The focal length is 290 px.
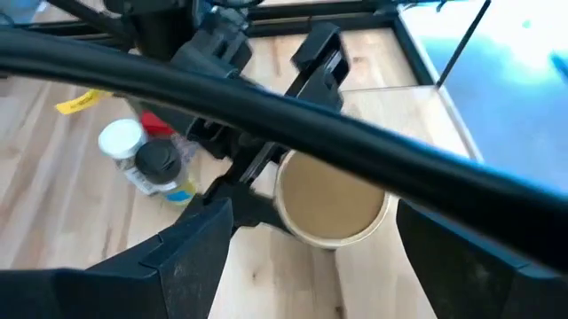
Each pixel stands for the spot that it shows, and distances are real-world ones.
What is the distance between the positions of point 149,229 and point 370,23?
52.6cm

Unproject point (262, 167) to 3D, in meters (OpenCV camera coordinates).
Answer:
(-0.019, 0.004, 0.211)

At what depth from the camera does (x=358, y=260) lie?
29.4 cm

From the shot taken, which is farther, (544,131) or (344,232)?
(544,131)

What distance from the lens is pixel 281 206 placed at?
15.5 cm

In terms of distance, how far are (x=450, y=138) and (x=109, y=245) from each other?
17.70 inches

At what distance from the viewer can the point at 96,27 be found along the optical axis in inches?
19.74

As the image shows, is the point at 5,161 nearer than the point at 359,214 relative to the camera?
No

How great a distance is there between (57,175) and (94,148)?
58 mm

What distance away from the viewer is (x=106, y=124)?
1.448 feet

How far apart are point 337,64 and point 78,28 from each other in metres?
0.565

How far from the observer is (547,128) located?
1.438 meters

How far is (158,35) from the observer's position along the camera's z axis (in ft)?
0.607

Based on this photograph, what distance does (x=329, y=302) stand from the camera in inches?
12.40

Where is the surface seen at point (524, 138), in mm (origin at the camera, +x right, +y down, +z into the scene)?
(1170, -117, 1411)

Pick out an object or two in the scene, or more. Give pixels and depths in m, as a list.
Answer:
- tan lid (330, 199): 0.159 m

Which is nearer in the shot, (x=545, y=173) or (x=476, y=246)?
(x=476, y=246)

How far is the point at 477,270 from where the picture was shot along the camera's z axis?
0.067 metres
